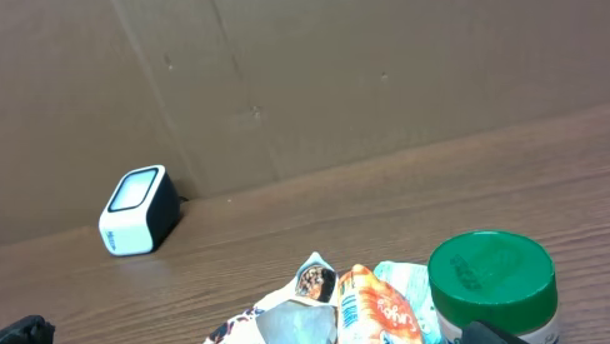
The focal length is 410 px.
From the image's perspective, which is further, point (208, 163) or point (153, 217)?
point (208, 163)

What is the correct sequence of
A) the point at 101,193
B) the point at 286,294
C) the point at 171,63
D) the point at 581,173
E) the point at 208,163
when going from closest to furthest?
the point at 286,294 → the point at 581,173 → the point at 171,63 → the point at 208,163 → the point at 101,193

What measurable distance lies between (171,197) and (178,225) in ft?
0.153

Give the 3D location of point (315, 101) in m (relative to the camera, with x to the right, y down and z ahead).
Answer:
(0.014, -0.102, 0.603)

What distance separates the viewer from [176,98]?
2.049 feet

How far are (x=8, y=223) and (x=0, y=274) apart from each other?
0.611 ft

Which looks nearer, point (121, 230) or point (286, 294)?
point (286, 294)

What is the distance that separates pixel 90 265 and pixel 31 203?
299mm

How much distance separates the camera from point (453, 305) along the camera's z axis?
9.07 inches

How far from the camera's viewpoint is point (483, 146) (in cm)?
55.9

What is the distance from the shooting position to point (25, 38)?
2.010 feet

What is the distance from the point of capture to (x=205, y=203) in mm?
669

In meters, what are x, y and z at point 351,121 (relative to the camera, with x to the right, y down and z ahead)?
(0.067, -0.073, 0.610)

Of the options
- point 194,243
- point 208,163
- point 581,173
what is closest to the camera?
point 581,173

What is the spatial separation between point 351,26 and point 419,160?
0.203 metres

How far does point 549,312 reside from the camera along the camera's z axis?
220mm

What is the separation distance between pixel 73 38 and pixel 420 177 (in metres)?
0.554

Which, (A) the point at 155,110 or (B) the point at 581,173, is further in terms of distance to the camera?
(A) the point at 155,110

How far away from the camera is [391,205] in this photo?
49.4cm

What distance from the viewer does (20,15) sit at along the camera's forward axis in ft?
1.960

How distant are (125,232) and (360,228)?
334 mm

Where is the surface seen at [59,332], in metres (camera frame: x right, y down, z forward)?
(-0.295, 0.192, 0.451)

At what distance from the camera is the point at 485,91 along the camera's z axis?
57.0 cm
